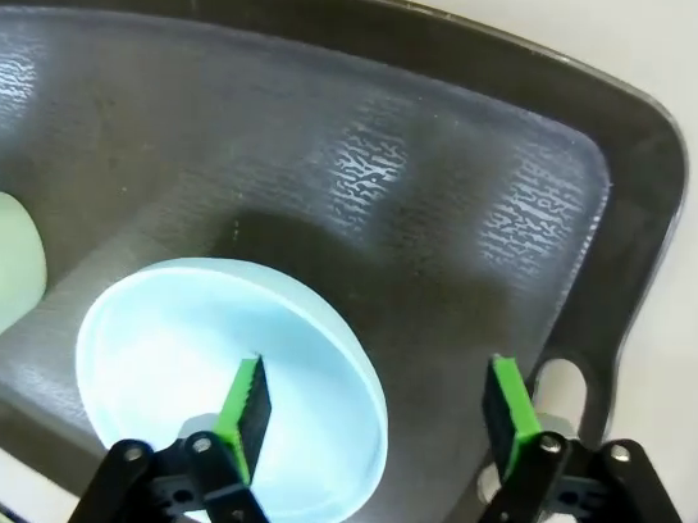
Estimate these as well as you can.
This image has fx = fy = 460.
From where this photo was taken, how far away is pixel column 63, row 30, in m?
0.163m
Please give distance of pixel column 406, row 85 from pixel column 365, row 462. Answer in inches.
5.1in
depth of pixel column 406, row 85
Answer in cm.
15.4cm
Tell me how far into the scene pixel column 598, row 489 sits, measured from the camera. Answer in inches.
3.5in
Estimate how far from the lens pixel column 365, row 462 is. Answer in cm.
14.6cm
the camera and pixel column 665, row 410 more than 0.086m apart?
yes
